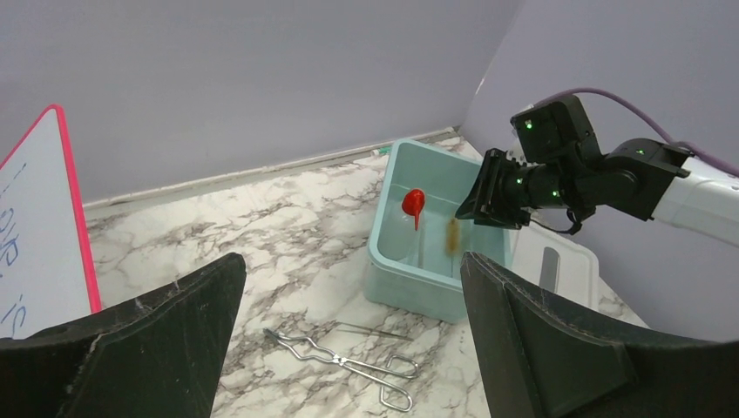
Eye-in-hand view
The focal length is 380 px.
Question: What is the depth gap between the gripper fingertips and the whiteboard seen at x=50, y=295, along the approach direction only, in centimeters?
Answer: 7.4

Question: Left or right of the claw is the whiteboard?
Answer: left

